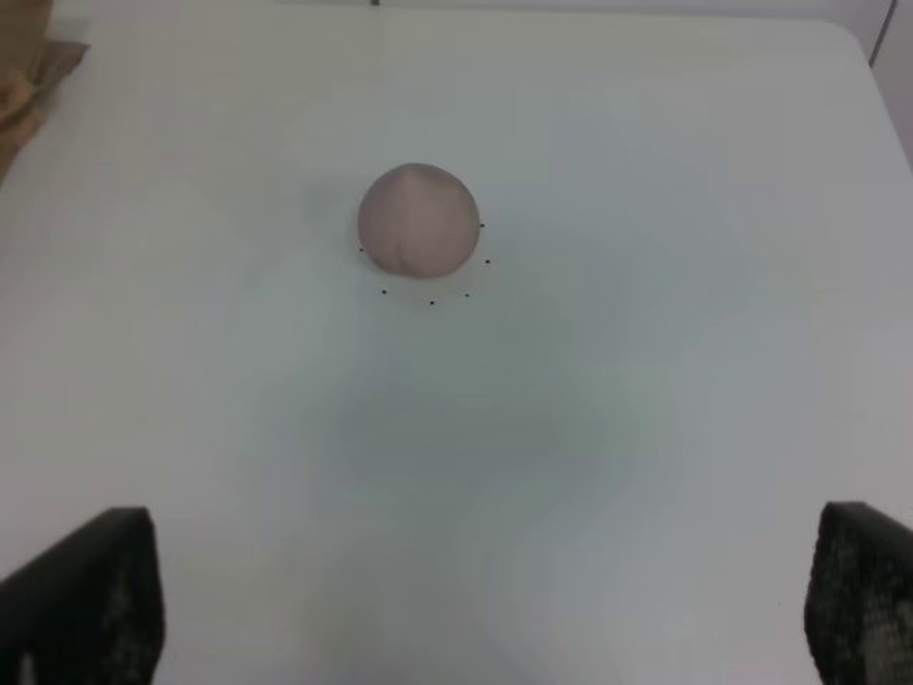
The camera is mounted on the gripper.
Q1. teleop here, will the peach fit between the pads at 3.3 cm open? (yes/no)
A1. no

